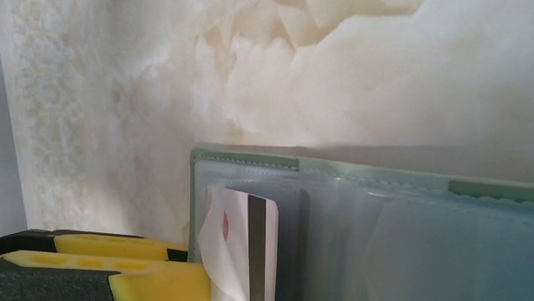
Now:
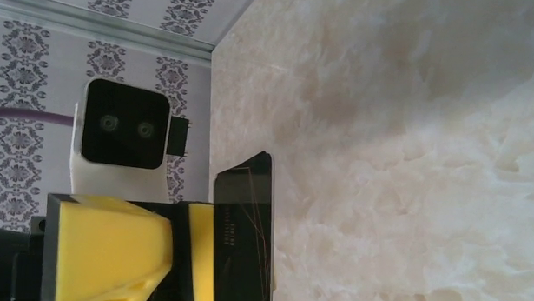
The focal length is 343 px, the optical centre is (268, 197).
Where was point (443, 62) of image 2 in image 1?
out of view
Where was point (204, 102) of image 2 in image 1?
out of view
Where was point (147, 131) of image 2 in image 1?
moved
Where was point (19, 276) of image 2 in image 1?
moved
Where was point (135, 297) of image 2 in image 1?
moved
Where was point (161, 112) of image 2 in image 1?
moved
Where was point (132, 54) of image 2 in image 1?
out of view
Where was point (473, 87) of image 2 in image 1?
out of view
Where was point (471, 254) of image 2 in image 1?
out of view
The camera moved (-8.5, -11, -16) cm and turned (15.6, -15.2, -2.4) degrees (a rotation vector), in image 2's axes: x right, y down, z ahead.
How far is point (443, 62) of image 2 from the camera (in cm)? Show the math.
Same point in image 1: out of view, so can't triangulate
Depth by eye ≈ 25.8 cm
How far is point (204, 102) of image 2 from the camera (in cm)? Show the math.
Same point in image 1: out of view, so can't triangulate
Depth by eye ≈ 78.4 cm
